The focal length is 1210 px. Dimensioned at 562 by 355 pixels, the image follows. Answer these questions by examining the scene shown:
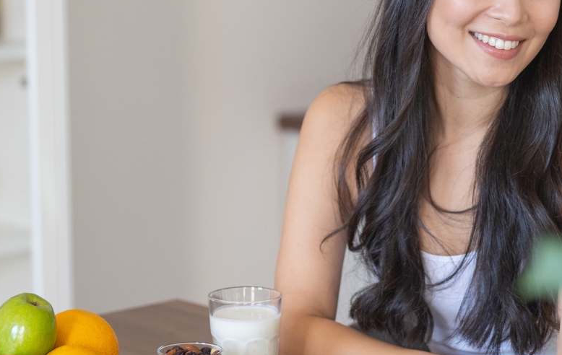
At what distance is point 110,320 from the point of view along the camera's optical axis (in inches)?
60.8

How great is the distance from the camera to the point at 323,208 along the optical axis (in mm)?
1644

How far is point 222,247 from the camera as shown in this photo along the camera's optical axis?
10.3ft

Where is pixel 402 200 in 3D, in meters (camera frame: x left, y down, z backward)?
(-0.17, 0.03, -1.65)

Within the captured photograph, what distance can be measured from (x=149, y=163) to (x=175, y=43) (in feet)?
0.98

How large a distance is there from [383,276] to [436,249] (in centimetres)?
8

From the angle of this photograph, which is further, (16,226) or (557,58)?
(16,226)

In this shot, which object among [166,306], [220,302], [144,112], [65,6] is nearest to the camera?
[220,302]

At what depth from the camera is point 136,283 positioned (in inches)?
117

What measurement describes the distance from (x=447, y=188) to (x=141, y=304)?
1.47 m

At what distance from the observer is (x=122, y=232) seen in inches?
115

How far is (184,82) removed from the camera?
298 cm

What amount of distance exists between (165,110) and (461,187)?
1.38m

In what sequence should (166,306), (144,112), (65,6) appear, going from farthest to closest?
1. (144,112)
2. (65,6)
3. (166,306)

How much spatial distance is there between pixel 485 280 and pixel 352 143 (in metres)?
0.26

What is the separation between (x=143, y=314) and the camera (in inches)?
61.9

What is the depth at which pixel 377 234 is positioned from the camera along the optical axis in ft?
5.42

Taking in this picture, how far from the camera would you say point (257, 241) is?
10.5 feet

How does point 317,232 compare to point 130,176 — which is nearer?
point 317,232

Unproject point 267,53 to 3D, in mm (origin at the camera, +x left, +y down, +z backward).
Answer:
(34, -319, -3134)

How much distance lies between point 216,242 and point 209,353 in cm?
196

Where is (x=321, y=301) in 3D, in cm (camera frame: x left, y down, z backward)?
(-5, 16, -159)
